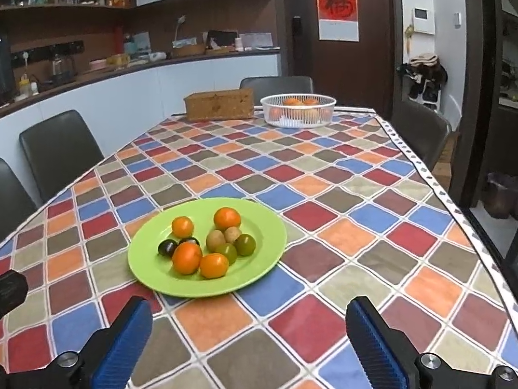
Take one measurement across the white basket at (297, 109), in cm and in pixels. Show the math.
True size ≈ 23.8 cm
Opposite edges: (262, 113), (335, 107)
Size in the image = √((335 - 262)² + (113 - 107)²) = 73 px
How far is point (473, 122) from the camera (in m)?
1.44
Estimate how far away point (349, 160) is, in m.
0.66
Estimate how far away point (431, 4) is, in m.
1.54
